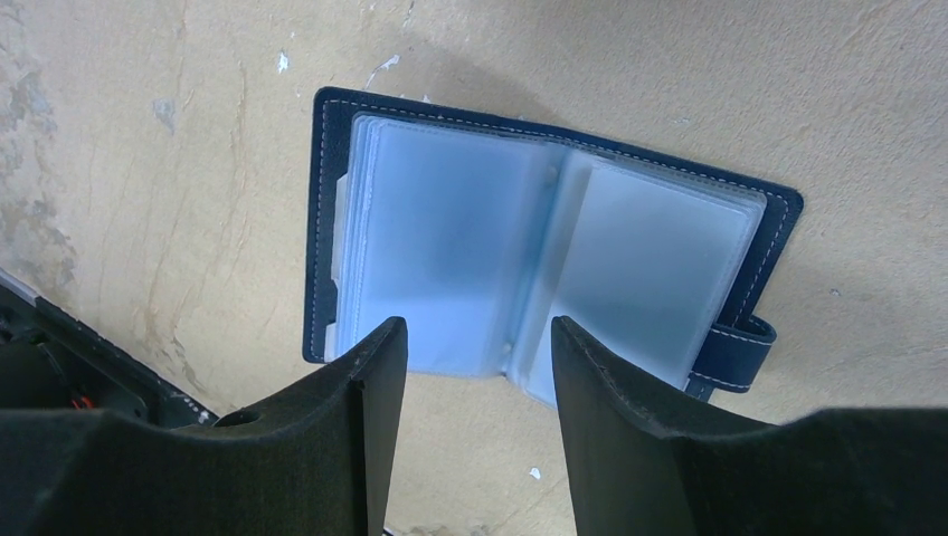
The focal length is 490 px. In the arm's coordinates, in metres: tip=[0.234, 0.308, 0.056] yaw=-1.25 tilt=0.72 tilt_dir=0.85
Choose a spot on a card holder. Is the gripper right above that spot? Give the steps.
Card holder: pixel (514, 223)
Going straight down, the gripper lands at: (514, 294)
Offset right in the image ≈ 0.001 m
Offset up in the image ≈ 0.027 m
Image right, in the arm's axes = (cos(yaw), sin(yaw)) = (cos(-1.25), sin(-1.25)) = (0.315, -0.949)
Image up, in the arm's axes = (-sin(yaw), cos(yaw)) = (0.949, 0.315)
Move = offset right × image right + offset up × image up = 0.001 × (0.315, -0.949) + 0.027 × (0.949, 0.315) = (0.026, 0.008) m
Goal = tip + move = (0.234, 0.308) + (0.026, 0.008) = (0.260, 0.316) m
Distance to move = √(0.026² + 0.008²) = 0.027 m
Lined up (within 0.02 m)? 0.027 ≥ 0.02, so no
